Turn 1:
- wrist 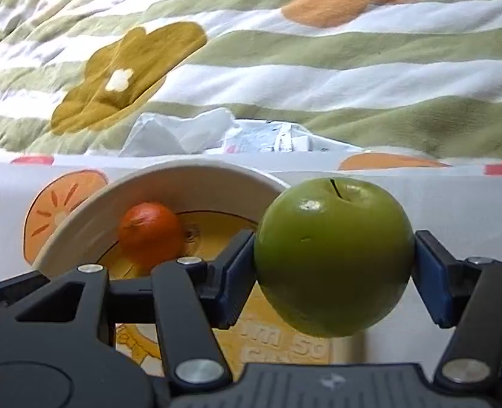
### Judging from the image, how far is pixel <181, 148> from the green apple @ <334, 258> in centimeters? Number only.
38.8

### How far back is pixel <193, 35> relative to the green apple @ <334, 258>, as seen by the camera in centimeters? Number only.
56.1

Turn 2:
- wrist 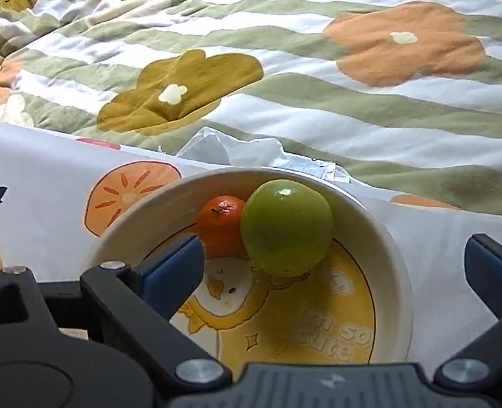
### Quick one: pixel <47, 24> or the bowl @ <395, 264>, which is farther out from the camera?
pixel <47, 24>

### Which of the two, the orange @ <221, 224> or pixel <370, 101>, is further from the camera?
pixel <370, 101>

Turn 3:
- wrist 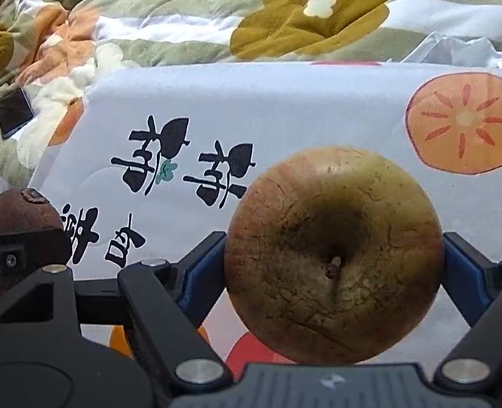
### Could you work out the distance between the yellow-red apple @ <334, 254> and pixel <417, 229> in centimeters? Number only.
2.3

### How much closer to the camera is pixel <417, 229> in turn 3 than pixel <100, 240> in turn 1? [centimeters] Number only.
15.8

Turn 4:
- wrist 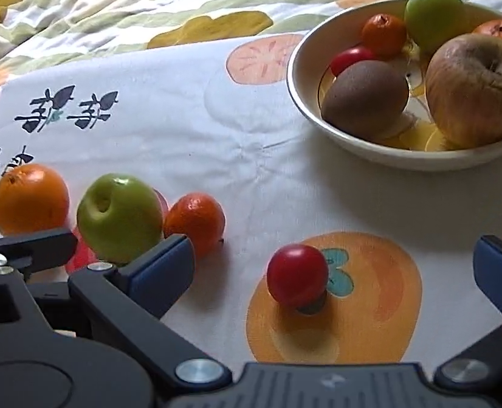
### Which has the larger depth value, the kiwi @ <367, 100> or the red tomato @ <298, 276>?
kiwi

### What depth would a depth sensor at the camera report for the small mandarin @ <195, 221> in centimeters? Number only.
25.2

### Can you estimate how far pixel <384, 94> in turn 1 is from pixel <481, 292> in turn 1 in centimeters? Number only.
45.8

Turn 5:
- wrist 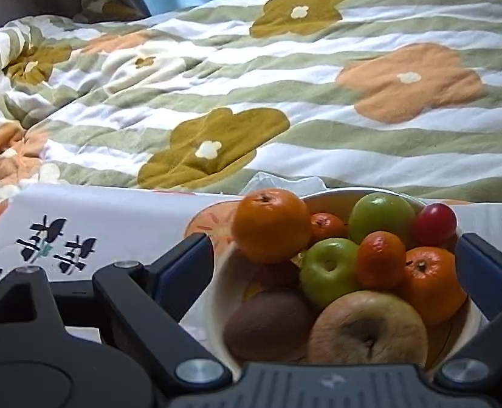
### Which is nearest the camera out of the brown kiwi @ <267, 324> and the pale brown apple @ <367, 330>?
pale brown apple

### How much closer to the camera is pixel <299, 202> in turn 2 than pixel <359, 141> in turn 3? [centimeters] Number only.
4.0

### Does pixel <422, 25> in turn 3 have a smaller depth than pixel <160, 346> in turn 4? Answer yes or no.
no

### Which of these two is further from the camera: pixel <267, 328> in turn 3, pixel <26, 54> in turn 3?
pixel <26, 54> in turn 3

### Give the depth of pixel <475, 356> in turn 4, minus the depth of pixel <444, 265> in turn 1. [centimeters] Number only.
-4.1

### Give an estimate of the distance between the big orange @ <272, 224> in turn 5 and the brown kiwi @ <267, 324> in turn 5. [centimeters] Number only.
7.1

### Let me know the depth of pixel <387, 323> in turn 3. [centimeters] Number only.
11.2

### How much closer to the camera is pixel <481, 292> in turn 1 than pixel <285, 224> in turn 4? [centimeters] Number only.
19.1

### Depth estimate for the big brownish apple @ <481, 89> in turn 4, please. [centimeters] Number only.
21.6

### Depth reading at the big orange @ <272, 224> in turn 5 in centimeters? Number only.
32.6

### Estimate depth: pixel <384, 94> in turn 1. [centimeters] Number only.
50.1

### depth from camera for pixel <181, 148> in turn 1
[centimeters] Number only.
48.6

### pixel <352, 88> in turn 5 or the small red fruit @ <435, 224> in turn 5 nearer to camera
small red fruit @ <435, 224> in turn 5

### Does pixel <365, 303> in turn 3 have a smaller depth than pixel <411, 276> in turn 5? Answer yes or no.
yes

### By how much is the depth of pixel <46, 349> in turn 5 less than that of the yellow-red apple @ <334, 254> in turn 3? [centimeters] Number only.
5.2

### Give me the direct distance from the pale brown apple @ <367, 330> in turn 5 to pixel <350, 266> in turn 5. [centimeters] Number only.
6.3

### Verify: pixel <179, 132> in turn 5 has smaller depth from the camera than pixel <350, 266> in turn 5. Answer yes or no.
no

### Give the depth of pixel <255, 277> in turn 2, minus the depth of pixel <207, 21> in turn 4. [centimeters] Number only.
-55.5

